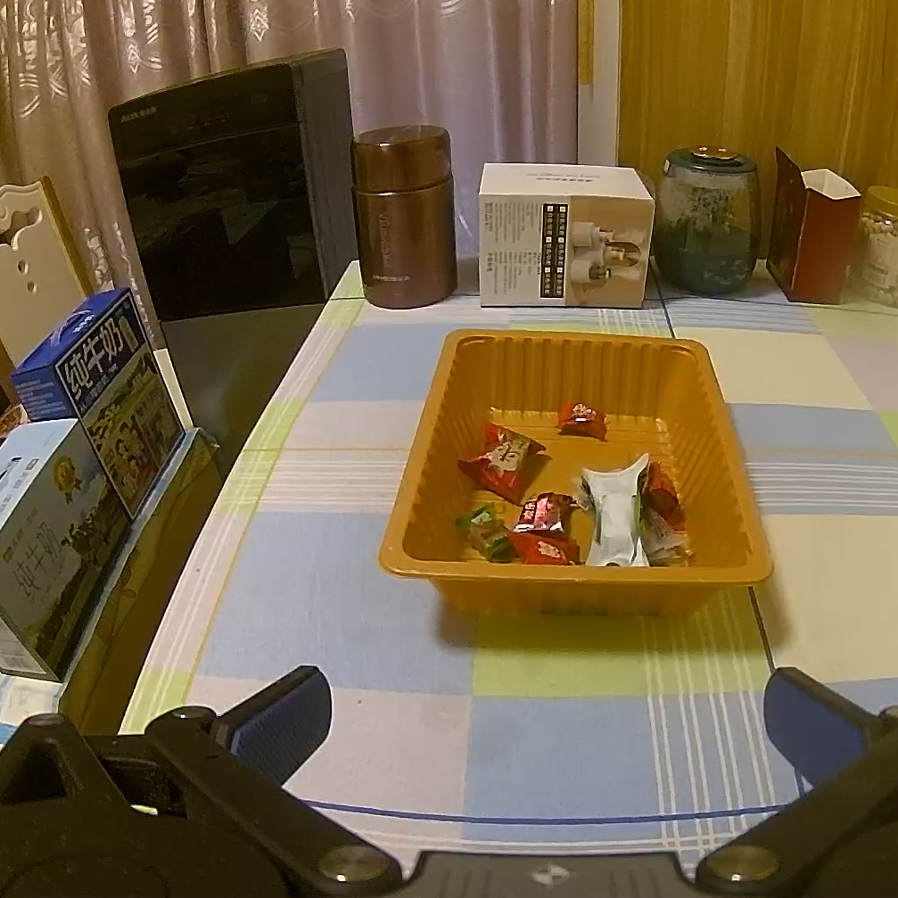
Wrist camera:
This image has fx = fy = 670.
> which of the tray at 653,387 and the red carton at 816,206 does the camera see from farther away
The red carton
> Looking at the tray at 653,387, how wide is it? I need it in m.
0.210 m
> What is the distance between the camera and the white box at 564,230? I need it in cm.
64.6 cm
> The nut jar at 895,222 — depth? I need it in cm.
67.1 cm
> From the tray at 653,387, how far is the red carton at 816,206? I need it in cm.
33.0 cm
